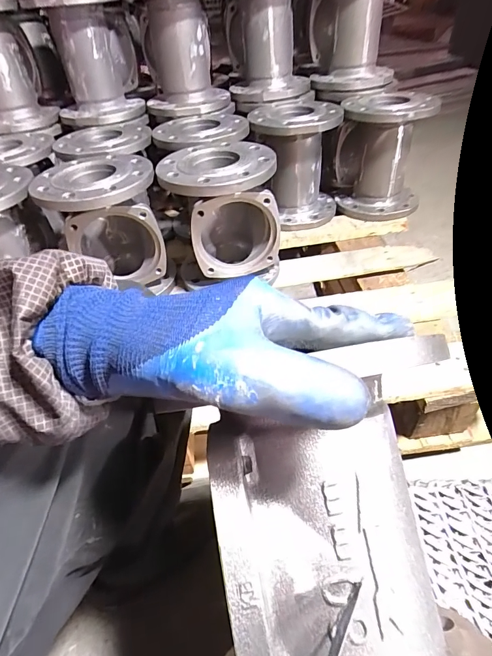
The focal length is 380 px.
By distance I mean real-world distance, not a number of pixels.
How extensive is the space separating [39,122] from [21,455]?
34.86 inches

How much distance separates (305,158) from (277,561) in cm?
77.4

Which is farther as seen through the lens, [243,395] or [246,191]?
[246,191]

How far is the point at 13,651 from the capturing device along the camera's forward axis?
0.829ft

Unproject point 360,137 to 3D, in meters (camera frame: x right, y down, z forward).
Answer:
(0.242, -0.403, 0.807)

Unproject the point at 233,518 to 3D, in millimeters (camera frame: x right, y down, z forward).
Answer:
(-7, 99, 198)

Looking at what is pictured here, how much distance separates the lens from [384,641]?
194 mm

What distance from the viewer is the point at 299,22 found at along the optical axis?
3.301ft

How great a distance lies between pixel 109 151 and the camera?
697 millimetres

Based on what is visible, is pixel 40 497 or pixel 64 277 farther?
pixel 40 497

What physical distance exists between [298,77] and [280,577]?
1.013m

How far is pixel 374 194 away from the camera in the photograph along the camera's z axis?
853mm

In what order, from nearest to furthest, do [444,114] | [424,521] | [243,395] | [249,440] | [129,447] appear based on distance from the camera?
[243,395] → [249,440] → [129,447] → [424,521] → [444,114]

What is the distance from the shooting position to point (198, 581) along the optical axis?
532mm

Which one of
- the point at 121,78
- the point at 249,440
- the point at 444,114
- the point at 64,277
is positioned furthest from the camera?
the point at 444,114

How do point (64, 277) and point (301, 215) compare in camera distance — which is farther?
point (301, 215)

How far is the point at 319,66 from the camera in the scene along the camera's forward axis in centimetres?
94.2

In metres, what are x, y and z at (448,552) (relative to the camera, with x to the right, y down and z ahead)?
(0.196, 0.218, 0.369)

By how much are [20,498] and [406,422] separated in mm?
547

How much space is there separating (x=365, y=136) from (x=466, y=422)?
23.34 inches

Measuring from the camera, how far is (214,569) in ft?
1.784

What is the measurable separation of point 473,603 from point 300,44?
49.59 inches

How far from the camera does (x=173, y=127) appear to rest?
78.6 centimetres
